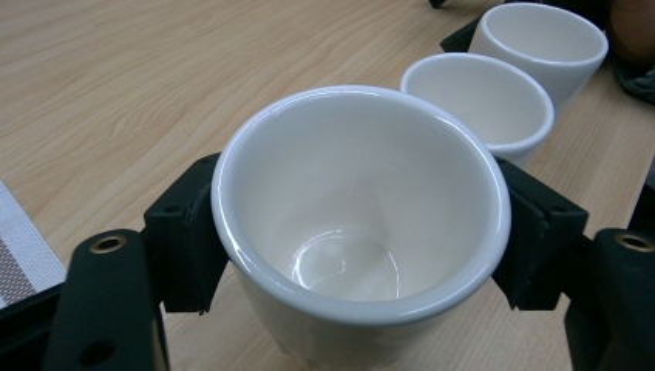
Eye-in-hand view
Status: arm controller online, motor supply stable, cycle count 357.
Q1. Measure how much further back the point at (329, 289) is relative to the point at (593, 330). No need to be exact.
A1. Looks like 6 cm.

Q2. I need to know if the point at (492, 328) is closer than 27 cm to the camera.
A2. Yep

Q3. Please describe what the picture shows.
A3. The picture shows a black gripper positioned around a white cup, with two more white cups behind it on a light wood-grain table.

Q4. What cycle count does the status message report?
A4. 357 cycles

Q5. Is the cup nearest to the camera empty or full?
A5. The cup nearest to the camera is empty.

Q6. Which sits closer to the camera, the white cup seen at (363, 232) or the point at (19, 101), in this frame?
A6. The white cup seen at (363, 232) is nearer the lens.

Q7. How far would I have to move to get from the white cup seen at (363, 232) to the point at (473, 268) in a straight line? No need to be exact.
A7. It comes to 7 cm.

